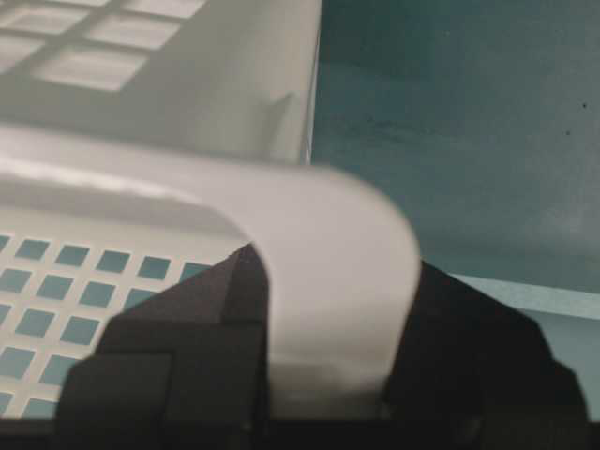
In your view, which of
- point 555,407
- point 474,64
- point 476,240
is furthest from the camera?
point 476,240

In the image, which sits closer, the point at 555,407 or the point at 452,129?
the point at 555,407

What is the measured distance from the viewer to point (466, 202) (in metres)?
0.216

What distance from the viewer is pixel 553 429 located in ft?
0.268

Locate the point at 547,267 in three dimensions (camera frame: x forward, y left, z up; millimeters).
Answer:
(225, -93, -13)

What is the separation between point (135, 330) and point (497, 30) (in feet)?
0.477

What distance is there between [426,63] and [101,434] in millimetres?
154

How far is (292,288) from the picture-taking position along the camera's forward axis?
3.43 inches

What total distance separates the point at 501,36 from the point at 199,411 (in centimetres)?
15.2

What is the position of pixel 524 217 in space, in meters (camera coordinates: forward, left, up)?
(0.215, -0.081, 0.006)

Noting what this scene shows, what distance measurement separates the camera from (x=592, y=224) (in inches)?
8.36

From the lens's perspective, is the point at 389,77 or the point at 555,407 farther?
the point at 389,77

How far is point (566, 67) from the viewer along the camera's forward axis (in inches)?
7.31

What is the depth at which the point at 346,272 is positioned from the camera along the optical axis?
0.085m

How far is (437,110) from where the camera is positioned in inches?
7.85

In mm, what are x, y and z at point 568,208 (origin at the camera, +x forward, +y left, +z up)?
(211, -94, 9)

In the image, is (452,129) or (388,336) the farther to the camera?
(452,129)

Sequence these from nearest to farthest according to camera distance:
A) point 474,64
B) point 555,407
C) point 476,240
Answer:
point 555,407
point 474,64
point 476,240

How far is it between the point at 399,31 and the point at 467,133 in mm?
41

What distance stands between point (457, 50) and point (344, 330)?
0.425 feet

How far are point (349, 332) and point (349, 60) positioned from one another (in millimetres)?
128

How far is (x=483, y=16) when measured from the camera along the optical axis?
0.182 m

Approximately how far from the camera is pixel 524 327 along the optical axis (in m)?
0.100
